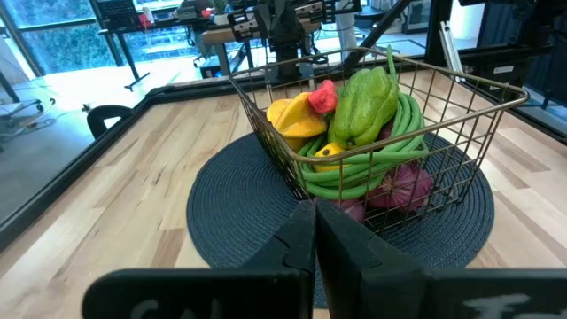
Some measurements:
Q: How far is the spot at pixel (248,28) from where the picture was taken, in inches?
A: Roughly 22.0 inches from the viewpoint.
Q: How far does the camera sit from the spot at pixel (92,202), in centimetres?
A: 40.9 centimetres, roughly.
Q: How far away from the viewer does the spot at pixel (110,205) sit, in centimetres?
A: Roughly 40.0 centimetres.
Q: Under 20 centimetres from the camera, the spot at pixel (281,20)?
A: no
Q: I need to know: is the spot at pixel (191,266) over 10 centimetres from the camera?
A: yes
